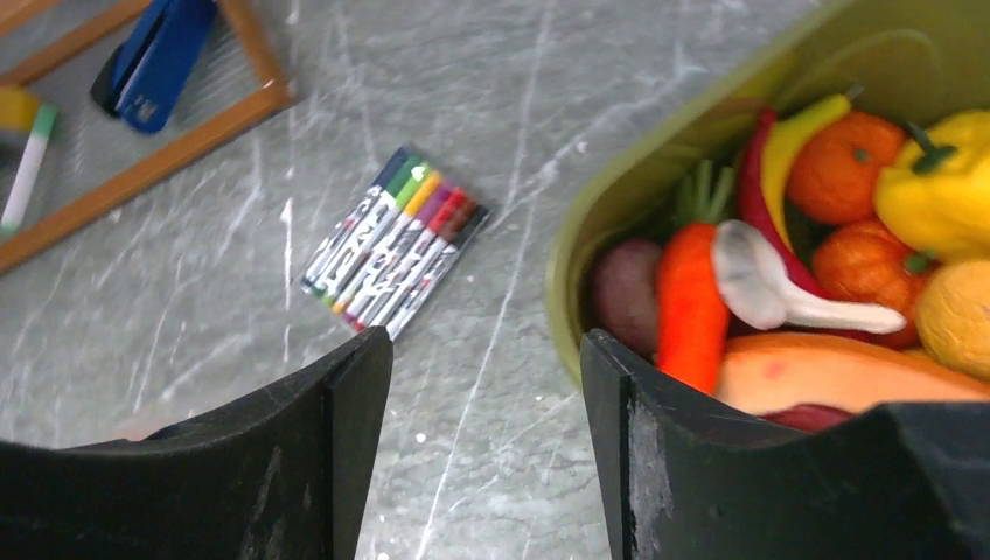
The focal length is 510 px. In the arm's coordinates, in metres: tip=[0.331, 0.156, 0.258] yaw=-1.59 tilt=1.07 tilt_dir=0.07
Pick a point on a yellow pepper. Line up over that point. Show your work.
Yellow pepper: at (933, 187)
Going straight down, the gripper lands at: (552, 363)
Gap right in the picture ≈ 0.205 m
Gap up in the picture ≈ 0.083 m
Picture right, in the arm's axes = (cos(yaw), sin(yaw)) = (cos(-1.59), sin(-1.59)) = (-0.019, -1.000)
Picture up, in the arm's axes = (-sin(yaw), cos(yaw)) = (1.000, -0.019)
Move = gap right * picture right + gap up * picture up = 0.205 * (-0.019, -1.000) + 0.083 * (1.000, -0.019) = (0.079, -0.207) m
New position = tip + move = (0.331, 0.156) + (0.079, -0.207) = (0.410, -0.051) m
Distance to move = sqrt(0.079^2 + (-0.207)^2) = 0.222 m
Already lined up (within 0.02 m)? 0.222 >= 0.02, so no
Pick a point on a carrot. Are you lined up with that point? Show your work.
Carrot: at (692, 312)
Going straight down, the gripper lands at: (552, 363)
Gap right in the picture ≈ 0.082 m
Gap up in the picture ≈ 0.022 m
Picture right, in the arm's axes = (cos(yaw), sin(yaw)) = (cos(-1.59), sin(-1.59)) = (-0.019, -1.000)
Picture up, in the arm's axes = (-sin(yaw), cos(yaw)) = (1.000, -0.019)
Move = gap right * picture right + gap up * picture up = 0.082 * (-0.019, -1.000) + 0.022 * (1.000, -0.019) = (0.020, -0.082) m
New position = tip + move = (0.331, 0.156) + (0.020, -0.082) = (0.351, 0.074) m
Distance to move = sqrt(0.020^2 + (-0.082)^2) = 0.084 m
Lined up (within 0.02 m)? 0.084 >= 0.02, so no
